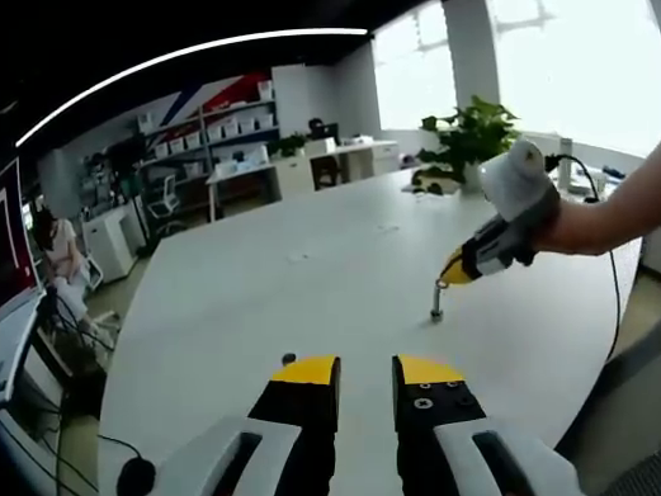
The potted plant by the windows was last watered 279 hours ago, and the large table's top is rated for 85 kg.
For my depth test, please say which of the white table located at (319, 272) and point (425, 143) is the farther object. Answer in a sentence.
I think point (425, 143).
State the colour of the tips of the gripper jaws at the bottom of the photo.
The tips of the gripper jaws are yellow.
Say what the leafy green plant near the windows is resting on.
The leafy plant is on the large white table.
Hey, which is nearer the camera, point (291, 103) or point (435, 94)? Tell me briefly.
Point (435, 94), it seems.
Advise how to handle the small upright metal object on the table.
Grip it gently and keep it upright.
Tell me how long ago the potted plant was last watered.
279 hours ago
